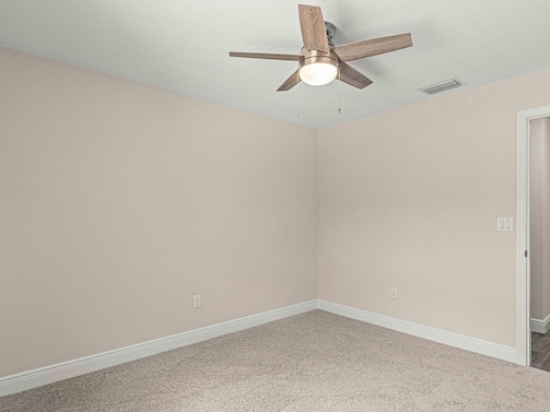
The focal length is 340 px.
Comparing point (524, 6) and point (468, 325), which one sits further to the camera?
point (468, 325)

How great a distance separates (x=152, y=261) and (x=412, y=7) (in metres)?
2.83

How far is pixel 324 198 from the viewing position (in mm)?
4624

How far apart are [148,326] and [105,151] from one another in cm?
160

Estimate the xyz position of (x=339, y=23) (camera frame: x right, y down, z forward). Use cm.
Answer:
(40, -113, 212)

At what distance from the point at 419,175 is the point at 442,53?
141 cm

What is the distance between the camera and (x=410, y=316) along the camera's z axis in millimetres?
3625

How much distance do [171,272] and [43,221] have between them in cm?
113

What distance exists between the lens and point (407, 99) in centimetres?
352

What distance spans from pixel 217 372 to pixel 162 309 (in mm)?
839

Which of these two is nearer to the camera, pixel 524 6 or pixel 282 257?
pixel 524 6

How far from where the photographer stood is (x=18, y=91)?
258 cm

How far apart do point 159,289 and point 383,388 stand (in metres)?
2.11

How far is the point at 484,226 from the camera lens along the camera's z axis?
308 cm

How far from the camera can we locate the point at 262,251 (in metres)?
4.08

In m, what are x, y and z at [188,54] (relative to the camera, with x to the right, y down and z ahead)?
(-0.63, -1.12, 2.58)

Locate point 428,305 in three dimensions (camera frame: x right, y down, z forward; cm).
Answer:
(160, 104, 348)

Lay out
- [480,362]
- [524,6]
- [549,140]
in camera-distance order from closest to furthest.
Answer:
[524,6]
[480,362]
[549,140]

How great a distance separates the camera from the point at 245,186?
155 inches

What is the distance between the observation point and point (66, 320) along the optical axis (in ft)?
8.94

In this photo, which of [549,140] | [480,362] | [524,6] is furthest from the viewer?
[549,140]

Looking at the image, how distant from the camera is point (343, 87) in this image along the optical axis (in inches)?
126
